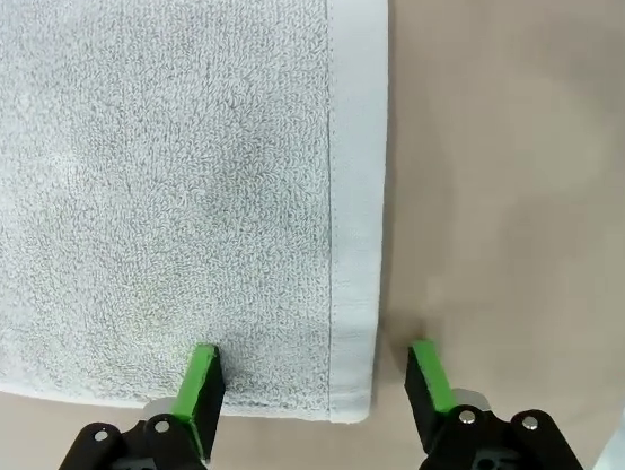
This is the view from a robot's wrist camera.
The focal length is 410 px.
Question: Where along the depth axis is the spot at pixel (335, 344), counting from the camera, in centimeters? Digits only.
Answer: 14.5

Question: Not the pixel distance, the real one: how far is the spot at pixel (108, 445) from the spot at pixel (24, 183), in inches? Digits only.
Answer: 3.9

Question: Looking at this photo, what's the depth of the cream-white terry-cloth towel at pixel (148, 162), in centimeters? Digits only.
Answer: 12.4

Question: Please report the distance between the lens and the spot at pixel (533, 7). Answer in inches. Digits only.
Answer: 4.2

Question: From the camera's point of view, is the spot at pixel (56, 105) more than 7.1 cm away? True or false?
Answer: True

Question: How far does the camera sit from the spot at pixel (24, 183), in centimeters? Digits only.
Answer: 12.6

